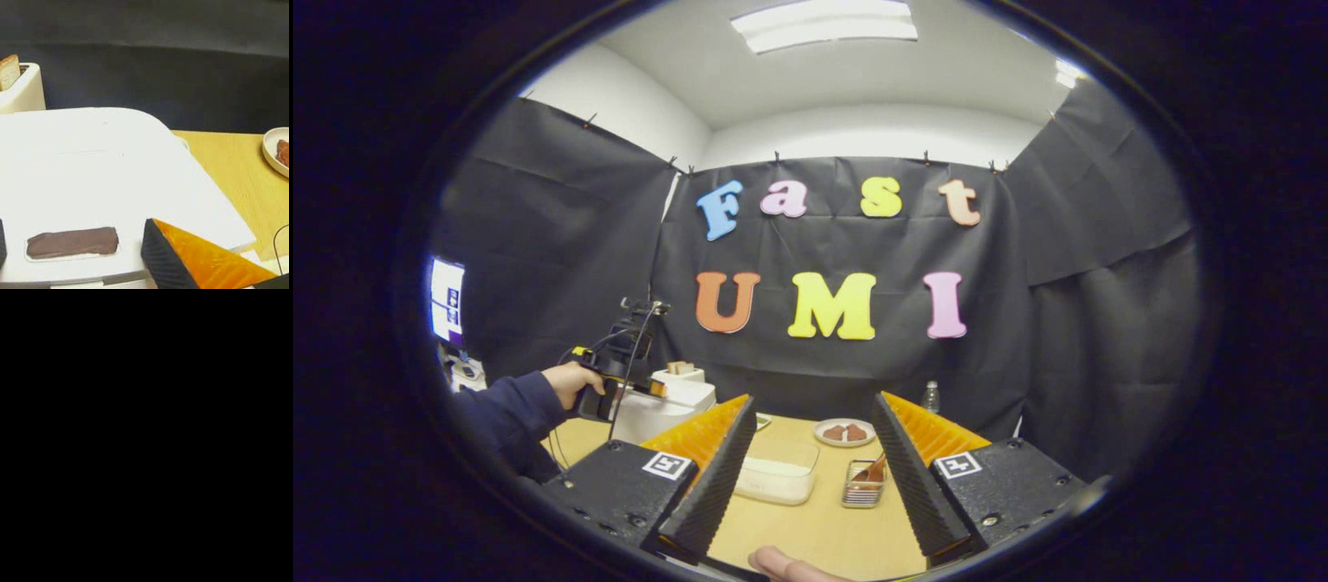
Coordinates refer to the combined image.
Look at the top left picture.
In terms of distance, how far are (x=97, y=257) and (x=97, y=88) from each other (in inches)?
19.50

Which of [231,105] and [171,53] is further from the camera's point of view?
[231,105]

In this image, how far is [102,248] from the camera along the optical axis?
0.17 meters

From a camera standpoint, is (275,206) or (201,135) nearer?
(275,206)

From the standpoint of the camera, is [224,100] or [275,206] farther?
[224,100]

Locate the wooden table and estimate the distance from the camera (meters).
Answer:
(233, 187), 0.488 meters

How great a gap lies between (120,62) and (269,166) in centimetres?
38.7

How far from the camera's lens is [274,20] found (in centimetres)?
58.1

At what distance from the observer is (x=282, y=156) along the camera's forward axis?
0.53m

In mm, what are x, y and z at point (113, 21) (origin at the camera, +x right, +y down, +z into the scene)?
(-54, -279, 531)

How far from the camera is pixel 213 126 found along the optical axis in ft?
2.31

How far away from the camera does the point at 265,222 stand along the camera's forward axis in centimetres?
41.7

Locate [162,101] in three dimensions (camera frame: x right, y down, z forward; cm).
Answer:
(4.1, -10.8, 64.4)

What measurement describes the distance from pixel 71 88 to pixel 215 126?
0.36m

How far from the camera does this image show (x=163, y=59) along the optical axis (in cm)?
59.2

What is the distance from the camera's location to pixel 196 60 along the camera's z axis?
0.60 metres

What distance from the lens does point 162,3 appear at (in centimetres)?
52.8

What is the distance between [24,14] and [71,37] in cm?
11.4
